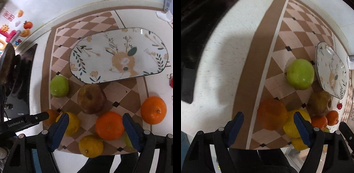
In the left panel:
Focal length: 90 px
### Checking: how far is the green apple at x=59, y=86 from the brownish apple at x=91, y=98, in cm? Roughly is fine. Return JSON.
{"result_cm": 10}

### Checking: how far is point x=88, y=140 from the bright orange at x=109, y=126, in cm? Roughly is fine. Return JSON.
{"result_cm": 6}

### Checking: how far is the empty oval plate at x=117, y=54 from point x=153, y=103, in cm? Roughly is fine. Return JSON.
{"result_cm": 15}

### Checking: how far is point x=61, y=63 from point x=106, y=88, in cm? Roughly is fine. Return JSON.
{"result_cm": 18}

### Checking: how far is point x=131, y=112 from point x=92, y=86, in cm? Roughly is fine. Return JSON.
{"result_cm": 11}

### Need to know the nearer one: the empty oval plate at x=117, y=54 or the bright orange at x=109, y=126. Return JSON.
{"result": "bright orange"}

